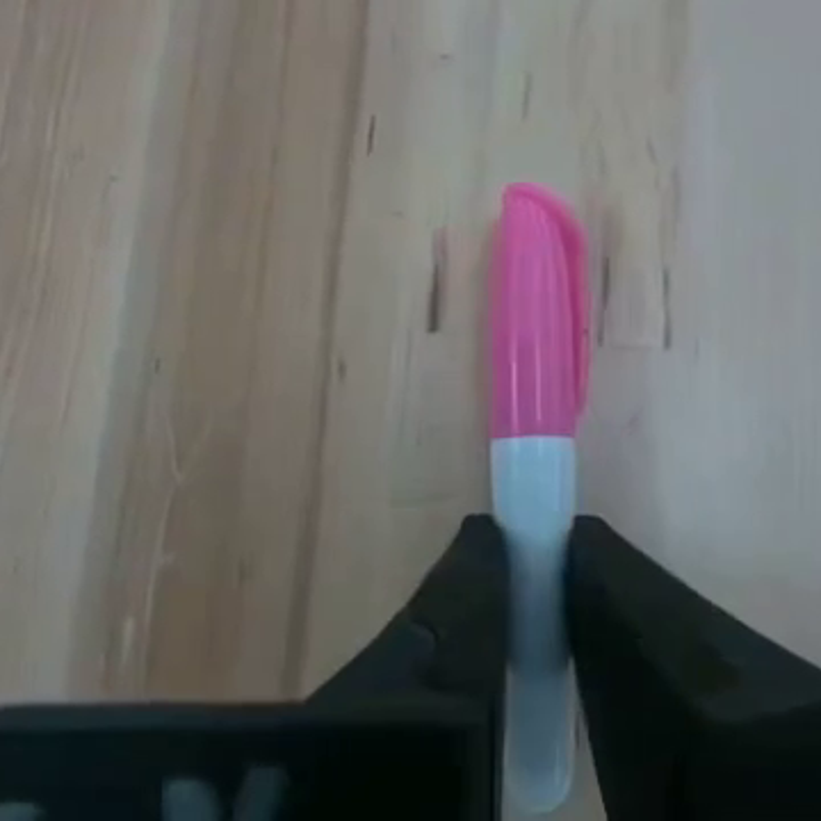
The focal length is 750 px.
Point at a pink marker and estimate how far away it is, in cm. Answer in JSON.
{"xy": [539, 265], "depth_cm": 10.6}
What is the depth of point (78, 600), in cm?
10.9
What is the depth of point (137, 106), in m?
0.12
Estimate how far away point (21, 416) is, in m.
0.11
